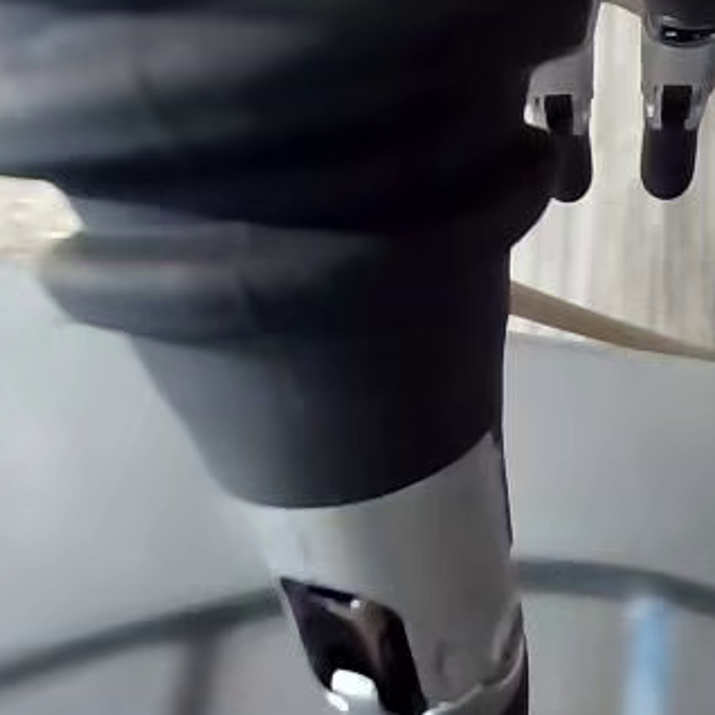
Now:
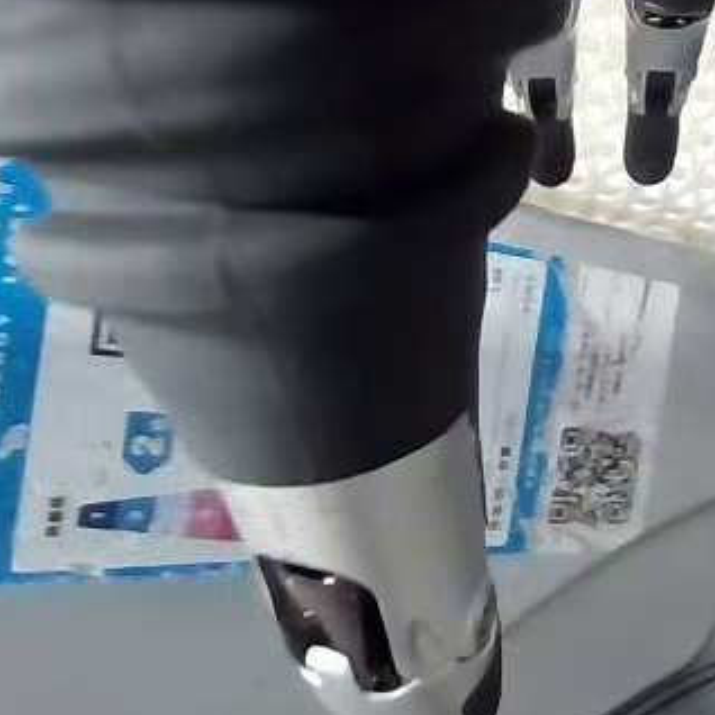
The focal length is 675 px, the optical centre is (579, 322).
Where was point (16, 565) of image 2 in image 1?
out of view
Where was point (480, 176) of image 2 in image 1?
on the gripper
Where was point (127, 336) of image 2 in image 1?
on the gripper
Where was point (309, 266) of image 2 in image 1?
on the gripper
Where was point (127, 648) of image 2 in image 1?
out of view
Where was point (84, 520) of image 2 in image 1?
out of view
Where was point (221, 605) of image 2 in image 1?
out of view
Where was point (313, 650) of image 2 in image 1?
on the gripper
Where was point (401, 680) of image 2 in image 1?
on the gripper
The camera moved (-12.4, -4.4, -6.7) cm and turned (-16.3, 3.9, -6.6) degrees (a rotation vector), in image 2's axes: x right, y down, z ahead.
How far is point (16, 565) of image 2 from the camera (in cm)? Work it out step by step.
Same point in image 1: out of view, so can't triangulate
Depth by eye ≈ 10.4 cm
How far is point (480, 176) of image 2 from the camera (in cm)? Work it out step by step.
Same point in image 1: it moves with the camera, so can't triangulate
Depth by eye ≈ 5.6 cm
